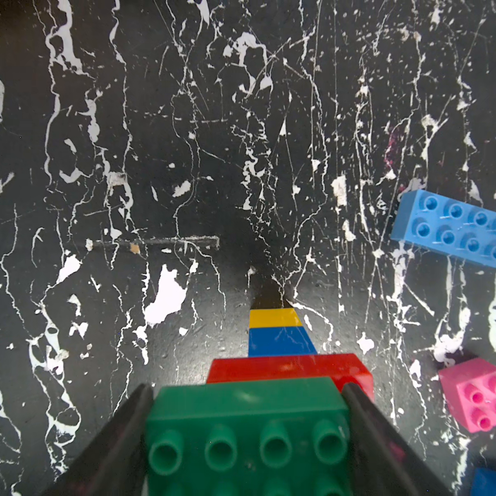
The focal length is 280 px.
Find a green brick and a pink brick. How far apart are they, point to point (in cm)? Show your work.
Green brick: pixel (256, 438), depth ≈ 8.4 cm
Pink brick: pixel (473, 381), depth ≈ 17.8 cm
Gap in the image plane ≈ 14.5 cm
Depth gap = 17.8 - 8.4 = 9.4 cm
Straight-line distance = √(gap in the image plane² + depth gap²) = √(14.5² + 9.4²) = 17.3 cm
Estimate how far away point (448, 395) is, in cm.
19.2
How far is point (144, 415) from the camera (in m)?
0.082
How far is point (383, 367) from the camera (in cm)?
19.7
